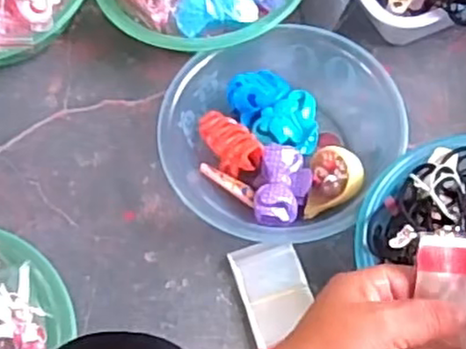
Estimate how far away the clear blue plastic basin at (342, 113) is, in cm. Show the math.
Endpoints: (156, 134), (408, 134)
Actual span: about 26.0 cm
Span in pixels = 408 - 156 = 252 px
Focal length: about 680 px
Distance from the camera = focal length * actual span / span in pixels = 680 * 26.0 / 252 = 70.2 cm
